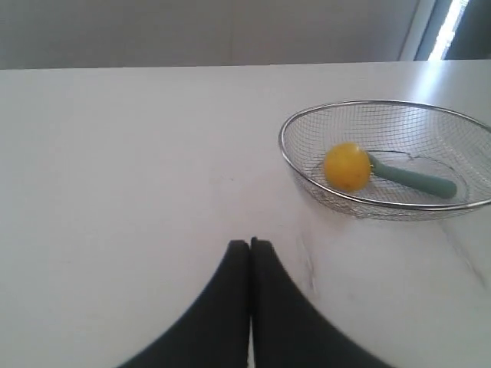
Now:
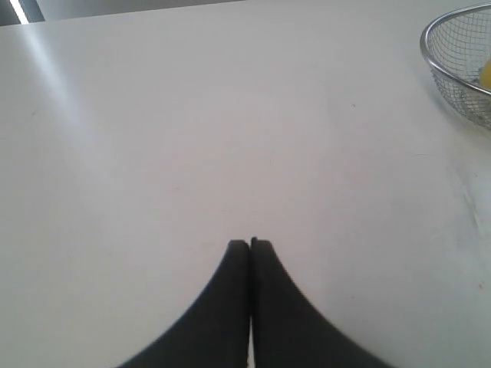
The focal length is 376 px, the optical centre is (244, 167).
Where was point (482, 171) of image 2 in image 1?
[319, 241]
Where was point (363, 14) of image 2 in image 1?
[243, 96]
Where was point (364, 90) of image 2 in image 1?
[240, 170]
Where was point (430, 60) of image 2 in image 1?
[283, 153]
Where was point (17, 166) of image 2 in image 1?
out of view
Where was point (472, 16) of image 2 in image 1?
[318, 112]
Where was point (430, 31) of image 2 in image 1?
[285, 128]
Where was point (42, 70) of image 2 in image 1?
out of view
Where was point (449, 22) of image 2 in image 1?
[301, 118]
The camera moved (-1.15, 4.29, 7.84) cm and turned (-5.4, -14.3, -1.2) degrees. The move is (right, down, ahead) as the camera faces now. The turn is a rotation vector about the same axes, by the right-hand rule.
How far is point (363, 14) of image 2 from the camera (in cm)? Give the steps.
Same point in image 1: (243, 96)
Lens distortion: small
With the camera's turn undone = (243, 96) rotated by (5.4, 14.3, 1.2) degrees = (342, 56)
Disparity in y = 56 − 14 = 42 px
Pixels from centre = 56 − 167 = -111 px
Depth = (focal length × move down − pixels from centre × move ahead) / disparity = (376 × 4.29 − (-111) × 7.84) / 42 = (1613.04 − (-870.24)) / 42 = 2483.28 / 42 = 59.1 cm
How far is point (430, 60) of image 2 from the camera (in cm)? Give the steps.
Same point in image 1: (283, 153)
Lens distortion: small
With the camera's turn undone = (283, 153) rotated by (5.4, 14.3, 1.2) degrees = (384, 117)
Disparity in y = 117 − 60 = 57 px
Pixels from centre = 117 − 167 = -50 px
Depth = (focal length × move down − pixels from centre × move ahead) / disparity = (376 × 4.29 − (-50) × 7.84) / 57 = (1613.04 − (-392)) / 57 = 2005.04 / 57 = 35.2 cm
